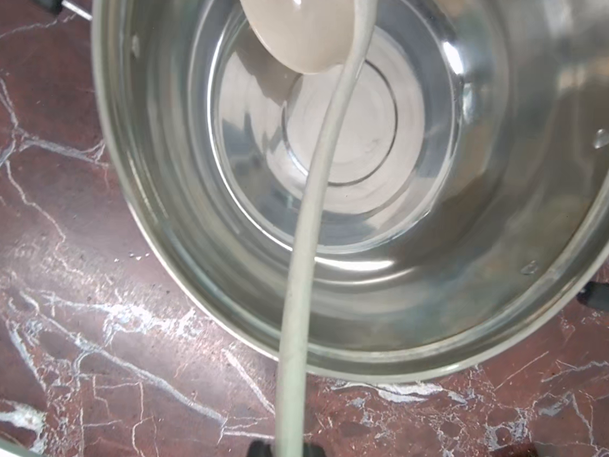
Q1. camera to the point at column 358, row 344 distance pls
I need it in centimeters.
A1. That's 19.2cm.

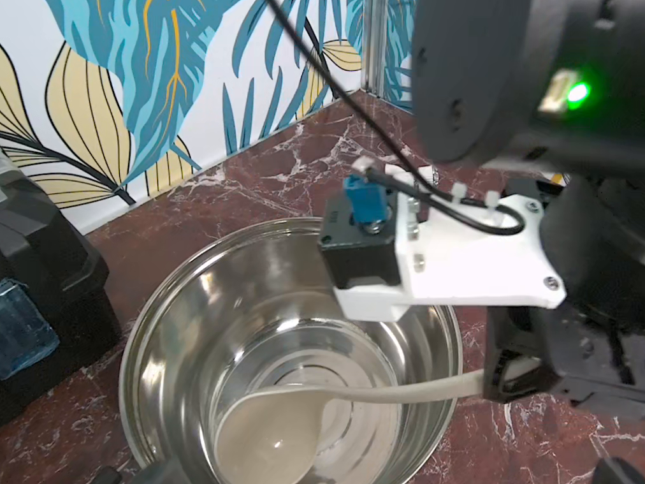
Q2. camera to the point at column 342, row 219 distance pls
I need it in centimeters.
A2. That's 16.9cm.

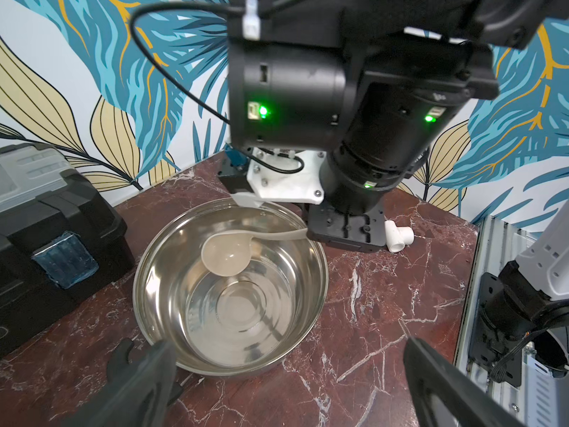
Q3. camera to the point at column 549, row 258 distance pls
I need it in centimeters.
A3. That's 29.8cm.

